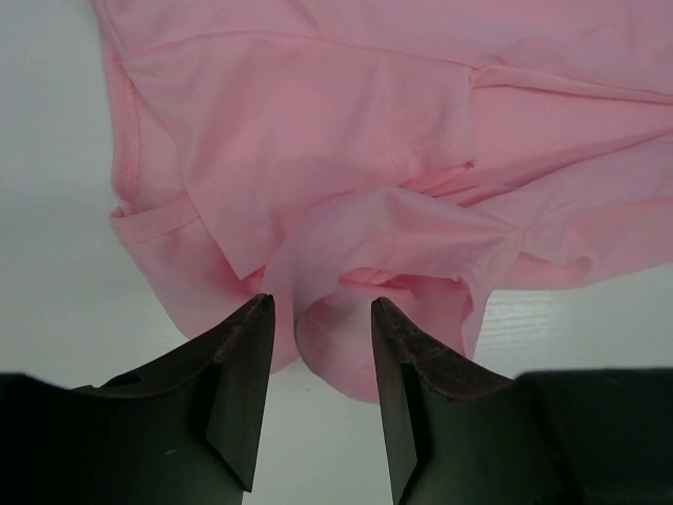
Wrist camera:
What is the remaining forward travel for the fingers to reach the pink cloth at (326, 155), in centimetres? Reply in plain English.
The along-axis distance from the fingertips to the pink cloth at (326, 155) works out to 9.6 centimetres.

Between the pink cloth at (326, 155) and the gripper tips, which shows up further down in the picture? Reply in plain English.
In the picture, the gripper tips appear further down.

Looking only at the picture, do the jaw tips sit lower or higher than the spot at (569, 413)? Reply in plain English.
In the picture, the jaw tips appear higher than the spot at (569, 413).

